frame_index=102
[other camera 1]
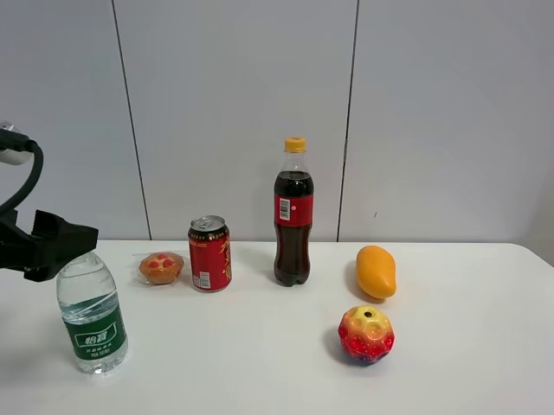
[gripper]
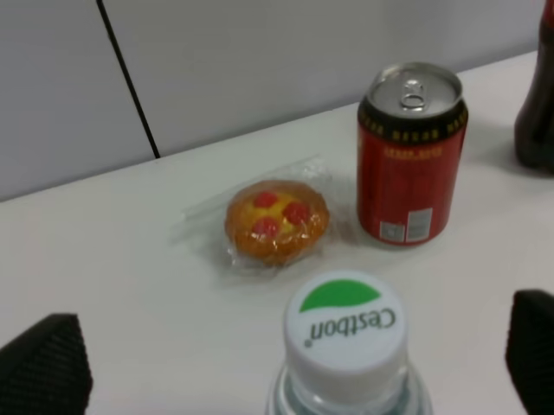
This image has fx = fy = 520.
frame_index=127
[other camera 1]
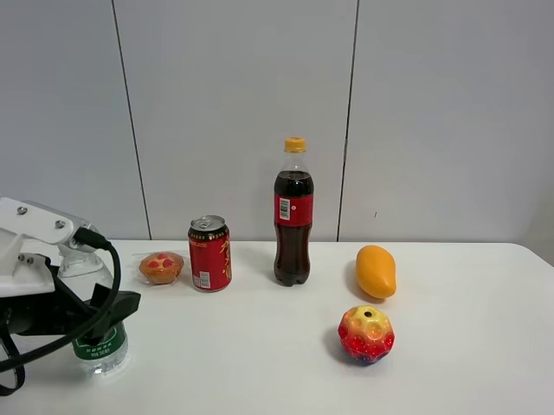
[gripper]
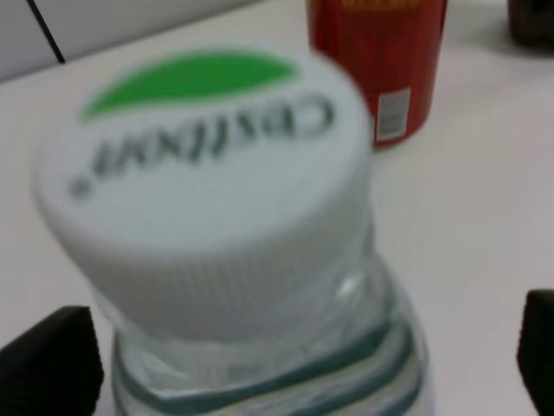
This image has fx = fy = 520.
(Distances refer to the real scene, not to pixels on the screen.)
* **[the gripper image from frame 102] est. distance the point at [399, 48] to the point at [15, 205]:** 36.5 centimetres
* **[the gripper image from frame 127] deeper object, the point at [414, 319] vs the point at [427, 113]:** The point at [427, 113]
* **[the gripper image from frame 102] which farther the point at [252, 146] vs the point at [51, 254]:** The point at [252, 146]
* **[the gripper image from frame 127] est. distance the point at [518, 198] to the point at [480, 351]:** 8.5 centimetres
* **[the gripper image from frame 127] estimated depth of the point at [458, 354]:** 19.7 centimetres
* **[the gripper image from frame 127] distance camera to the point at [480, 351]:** 19.7 centimetres
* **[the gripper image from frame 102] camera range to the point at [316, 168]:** 43.5 centimetres
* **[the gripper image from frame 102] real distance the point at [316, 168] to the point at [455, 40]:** 19.6 centimetres
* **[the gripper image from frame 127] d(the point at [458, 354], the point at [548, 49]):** 22.0 centimetres
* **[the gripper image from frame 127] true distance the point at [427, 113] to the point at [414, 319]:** 12.1 centimetres
